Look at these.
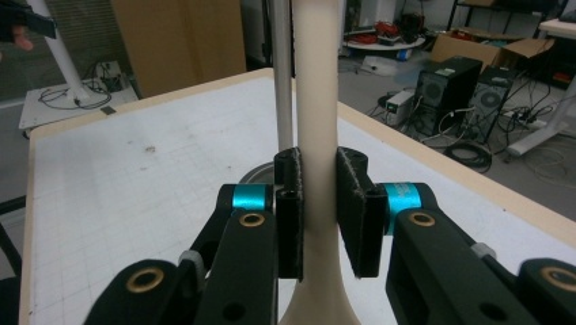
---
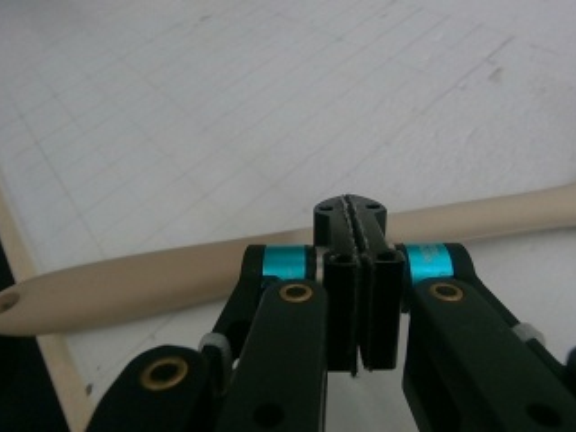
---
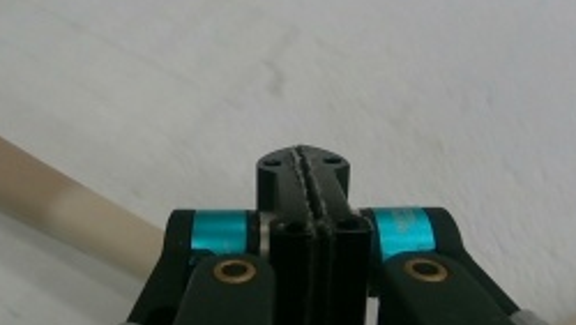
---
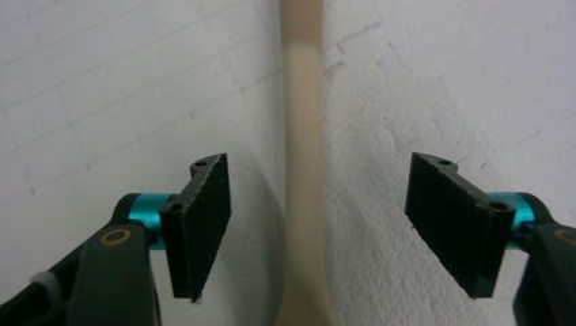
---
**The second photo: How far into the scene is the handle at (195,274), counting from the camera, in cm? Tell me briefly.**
12.6 centimeters from the camera.

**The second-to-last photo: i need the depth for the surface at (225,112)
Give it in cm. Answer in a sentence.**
That's 17.4 centimeters.

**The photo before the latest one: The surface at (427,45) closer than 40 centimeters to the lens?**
Yep.

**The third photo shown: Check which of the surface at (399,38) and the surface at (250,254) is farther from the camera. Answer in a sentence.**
The surface at (399,38) is more distant.

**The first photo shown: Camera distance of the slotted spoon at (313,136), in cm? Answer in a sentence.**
It's roughly 9.7 centimeters from the lens.

